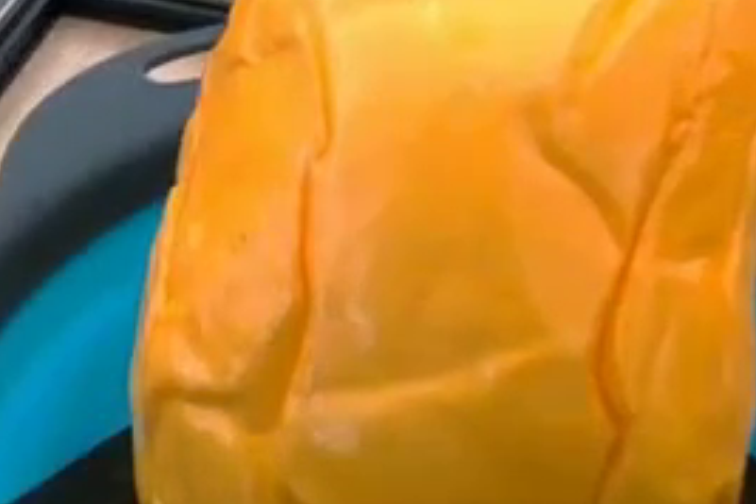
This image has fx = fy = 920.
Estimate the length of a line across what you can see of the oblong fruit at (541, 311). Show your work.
True size ~ 5.0 cm
Endpoints: (154, 256), (754, 342)
Size in pixels = sqrt((754 - 154)**2 + (342 - 256)**2) = 606 px
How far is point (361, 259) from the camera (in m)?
0.067
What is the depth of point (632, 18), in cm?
6.8
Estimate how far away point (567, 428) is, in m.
0.066
